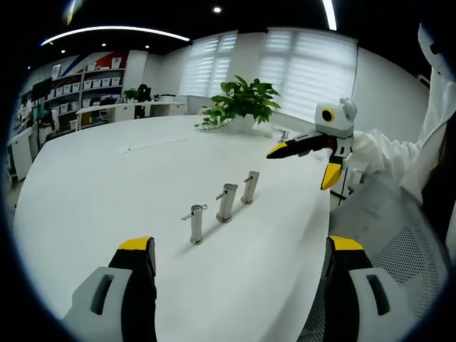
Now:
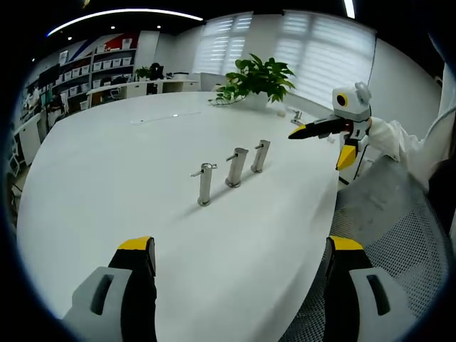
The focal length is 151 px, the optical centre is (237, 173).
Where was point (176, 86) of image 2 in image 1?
[163, 109]
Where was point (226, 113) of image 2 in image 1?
[213, 139]
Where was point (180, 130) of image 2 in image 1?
[168, 161]
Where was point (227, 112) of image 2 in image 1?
[214, 138]
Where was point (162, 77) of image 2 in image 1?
[149, 99]
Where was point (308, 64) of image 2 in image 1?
[291, 81]
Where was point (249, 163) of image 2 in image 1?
[238, 196]
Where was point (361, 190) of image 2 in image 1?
[354, 209]
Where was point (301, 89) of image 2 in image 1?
[286, 107]
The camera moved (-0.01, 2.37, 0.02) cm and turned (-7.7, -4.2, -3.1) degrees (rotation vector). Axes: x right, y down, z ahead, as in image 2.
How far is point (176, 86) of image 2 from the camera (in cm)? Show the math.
Match in image 1: (163, 109)
Lens distortion: too large to triangulate
Depth ≈ 269.2 cm
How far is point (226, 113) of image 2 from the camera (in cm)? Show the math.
Match in image 1: (213, 139)
Lens distortion: small
Without the rotation = (213, 139) rotated by (7.7, 4.2, 3.1) degrees = (226, 116)
Shift in y = 116 − 113 = 3 px, too small to triangulate
Depth ≈ 64.4 cm
